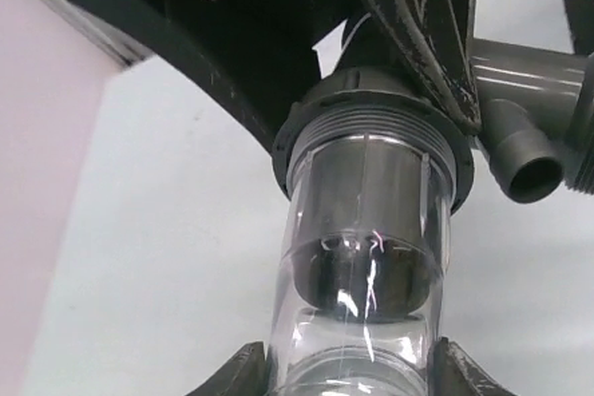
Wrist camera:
Suppose a toy car drives from the dark pipe fitting at <526, 167> straight to the photo's right side. Does it have to cross the middle of the photo? Answer: No.
If you push the dark grey fitting at <574, 114> sideways from its right side, as seen from the camera, does it move away from the gripper or toward the gripper? Answer: Toward the gripper.
